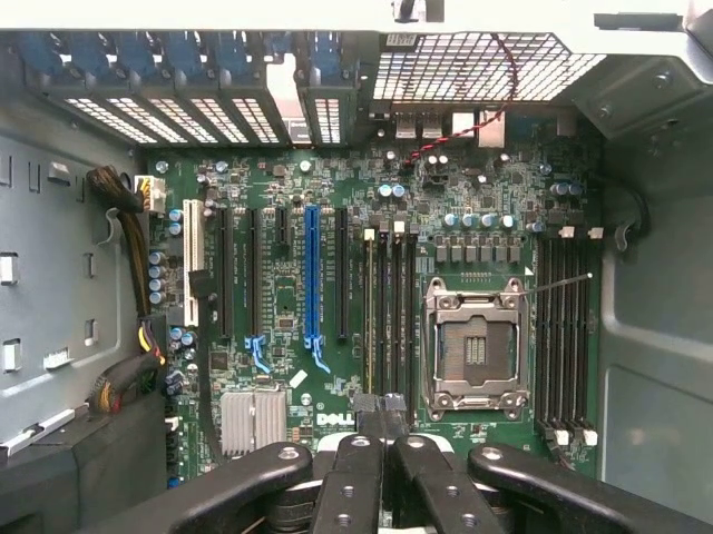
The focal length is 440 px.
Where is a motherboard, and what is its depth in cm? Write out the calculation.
Position in the image: (380, 272)
Edge pixels: (152, 301), (598, 295)
Size in the image = sqrt((598 - 152)^2 + (301 - 295)^2) = 446 px
Actual size: about 31.8 cm
Depth = focal length * actual size / size in the image = 440 * 31.8 / 446 = 31.4 cm
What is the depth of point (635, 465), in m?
0.283
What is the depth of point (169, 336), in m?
0.308
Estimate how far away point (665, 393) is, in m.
0.256
